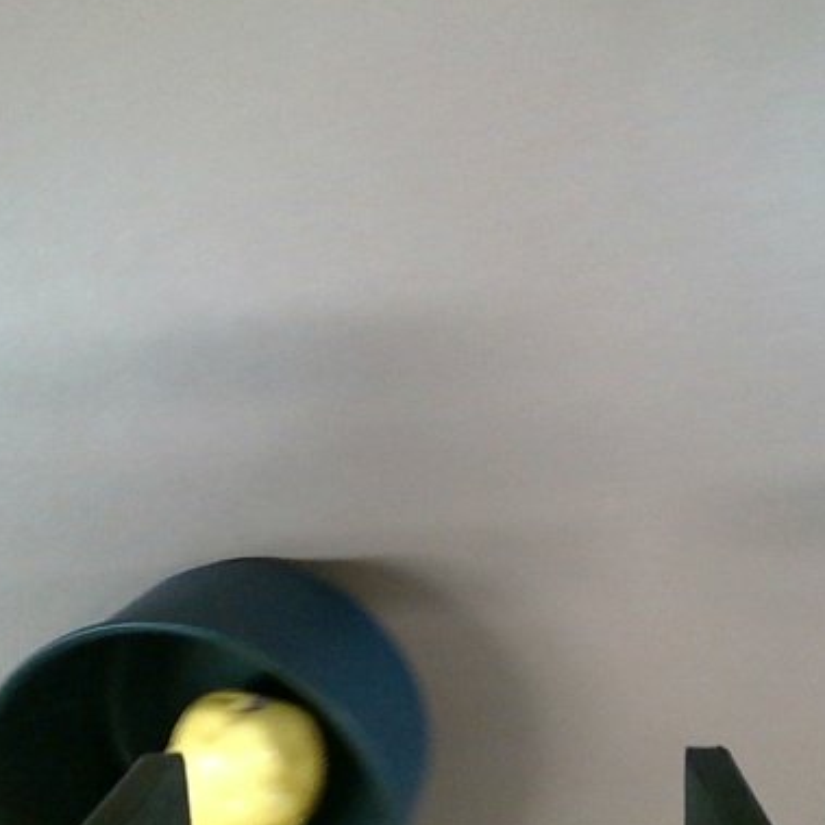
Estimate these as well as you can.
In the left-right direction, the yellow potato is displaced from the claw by 8 cm left.
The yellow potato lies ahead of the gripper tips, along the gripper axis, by 17 cm.
